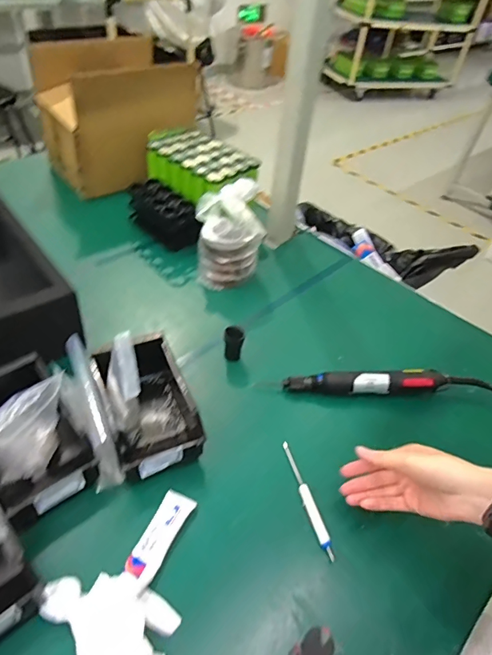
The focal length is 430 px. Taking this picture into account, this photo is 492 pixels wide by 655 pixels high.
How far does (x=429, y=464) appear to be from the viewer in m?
0.450

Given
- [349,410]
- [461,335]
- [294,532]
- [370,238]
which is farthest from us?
[370,238]

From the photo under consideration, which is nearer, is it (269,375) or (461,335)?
(269,375)

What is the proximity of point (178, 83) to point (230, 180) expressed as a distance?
32.7 cm

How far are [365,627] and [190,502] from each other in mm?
223

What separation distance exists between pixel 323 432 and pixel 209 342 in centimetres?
23.8

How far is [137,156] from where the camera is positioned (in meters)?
1.002

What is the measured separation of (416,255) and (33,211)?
948 mm

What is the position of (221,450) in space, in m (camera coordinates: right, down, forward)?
(-0.032, 0.162, 0.566)

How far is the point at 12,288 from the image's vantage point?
659 millimetres

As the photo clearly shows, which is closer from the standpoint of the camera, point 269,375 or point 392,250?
point 269,375

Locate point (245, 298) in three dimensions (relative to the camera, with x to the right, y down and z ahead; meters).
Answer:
(-0.001, -0.055, 0.799)

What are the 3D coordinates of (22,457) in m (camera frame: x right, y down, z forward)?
(-0.257, 0.150, 0.497)

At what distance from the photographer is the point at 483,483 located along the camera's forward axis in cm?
42.2

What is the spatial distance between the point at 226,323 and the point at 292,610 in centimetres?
43.2

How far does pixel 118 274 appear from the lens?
0.816 meters

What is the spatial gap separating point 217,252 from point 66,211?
15.46 inches

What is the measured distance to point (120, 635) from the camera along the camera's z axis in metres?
0.395

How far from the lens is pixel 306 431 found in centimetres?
59.6

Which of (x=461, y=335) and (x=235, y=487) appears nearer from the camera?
(x=235, y=487)

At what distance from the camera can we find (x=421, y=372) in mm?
653

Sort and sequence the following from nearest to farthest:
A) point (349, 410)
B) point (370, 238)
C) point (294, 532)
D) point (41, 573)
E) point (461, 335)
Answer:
point (41, 573) < point (294, 532) < point (349, 410) < point (461, 335) < point (370, 238)

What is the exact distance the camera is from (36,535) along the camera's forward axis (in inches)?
18.17
